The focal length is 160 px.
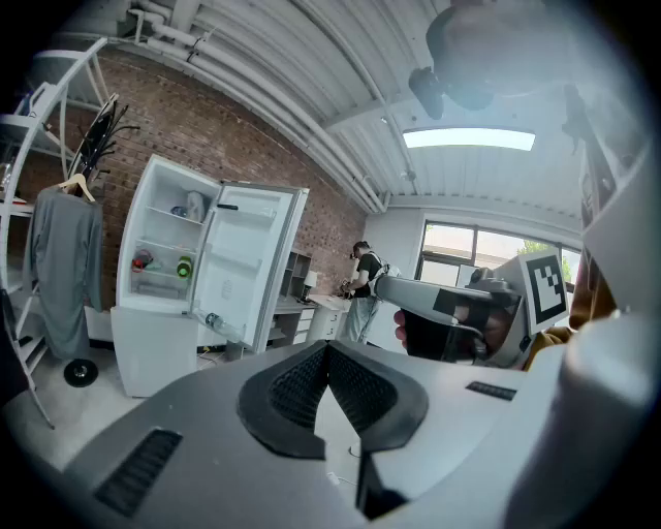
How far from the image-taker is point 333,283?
2661mm

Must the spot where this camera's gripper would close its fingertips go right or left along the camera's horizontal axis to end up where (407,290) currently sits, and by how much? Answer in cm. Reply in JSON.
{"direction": "right", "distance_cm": 6.5}

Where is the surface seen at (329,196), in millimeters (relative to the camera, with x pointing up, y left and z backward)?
(1001, -23, -2213)

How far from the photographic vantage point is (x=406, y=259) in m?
2.541

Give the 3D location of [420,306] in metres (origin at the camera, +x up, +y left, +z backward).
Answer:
(-0.037, -0.081, -0.122)

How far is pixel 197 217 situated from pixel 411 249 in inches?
112.66

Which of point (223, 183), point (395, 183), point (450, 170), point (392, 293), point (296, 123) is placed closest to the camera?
point (392, 293)

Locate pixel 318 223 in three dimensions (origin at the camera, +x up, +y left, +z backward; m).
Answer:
(0.567, 0.138, -2.145)

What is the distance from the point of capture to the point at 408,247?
8.357 feet

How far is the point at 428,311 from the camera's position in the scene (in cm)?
11.7

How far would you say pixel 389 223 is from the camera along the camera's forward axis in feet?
9.229

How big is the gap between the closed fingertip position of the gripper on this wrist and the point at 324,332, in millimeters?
2061

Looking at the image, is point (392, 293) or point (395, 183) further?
point (395, 183)

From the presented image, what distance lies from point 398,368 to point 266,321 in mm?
681

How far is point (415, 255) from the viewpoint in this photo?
245.1cm

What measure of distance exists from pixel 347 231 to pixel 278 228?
7.112ft

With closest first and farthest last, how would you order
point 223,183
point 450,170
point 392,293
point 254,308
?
point 392,293
point 254,308
point 223,183
point 450,170

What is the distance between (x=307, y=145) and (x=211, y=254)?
160.1 cm

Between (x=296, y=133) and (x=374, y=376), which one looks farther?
(x=296, y=133)

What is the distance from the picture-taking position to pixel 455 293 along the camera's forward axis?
0.105 m

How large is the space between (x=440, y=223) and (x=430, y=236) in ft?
0.986

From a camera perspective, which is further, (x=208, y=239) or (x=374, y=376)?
(x=208, y=239)

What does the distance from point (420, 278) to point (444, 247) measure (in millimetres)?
691

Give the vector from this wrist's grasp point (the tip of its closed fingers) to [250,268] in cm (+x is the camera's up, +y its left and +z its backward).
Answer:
(3.4, 36.4, -55.9)

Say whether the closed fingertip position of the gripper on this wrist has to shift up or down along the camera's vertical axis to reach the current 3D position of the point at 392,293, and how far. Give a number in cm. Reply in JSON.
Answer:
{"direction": "up", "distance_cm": 2.4}

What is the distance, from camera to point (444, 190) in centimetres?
200.0

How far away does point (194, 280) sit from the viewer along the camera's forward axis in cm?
69.6
